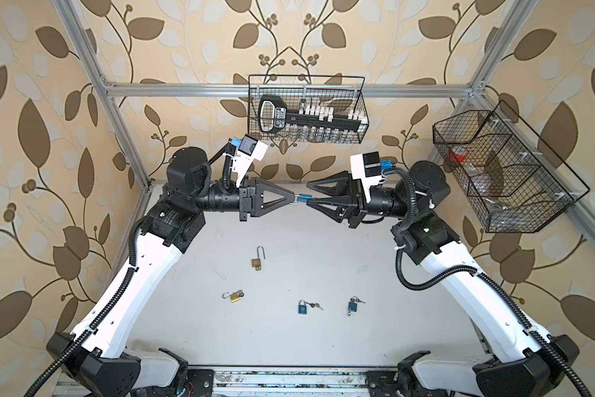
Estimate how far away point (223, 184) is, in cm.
49.6
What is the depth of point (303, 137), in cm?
90.3
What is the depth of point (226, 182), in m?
0.495
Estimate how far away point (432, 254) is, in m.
0.481
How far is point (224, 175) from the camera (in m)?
0.492
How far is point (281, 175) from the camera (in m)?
1.248
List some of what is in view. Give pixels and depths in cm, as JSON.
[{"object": "open brass padlock", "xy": [256, 263], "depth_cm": 98.4}, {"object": "small brass padlock", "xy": [234, 296], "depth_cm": 90.4}]
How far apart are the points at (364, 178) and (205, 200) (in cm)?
27.8
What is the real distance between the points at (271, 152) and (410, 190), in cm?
81.0
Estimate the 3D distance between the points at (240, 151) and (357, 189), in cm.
22.3
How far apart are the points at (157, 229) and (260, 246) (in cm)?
57.9
